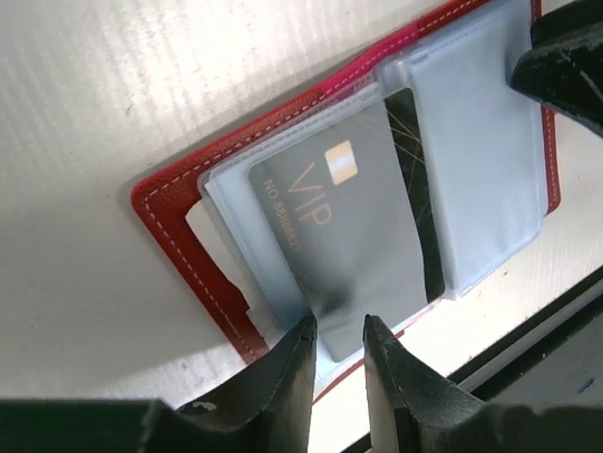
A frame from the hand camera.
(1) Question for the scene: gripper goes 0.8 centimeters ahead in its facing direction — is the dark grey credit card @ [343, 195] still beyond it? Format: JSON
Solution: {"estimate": true}
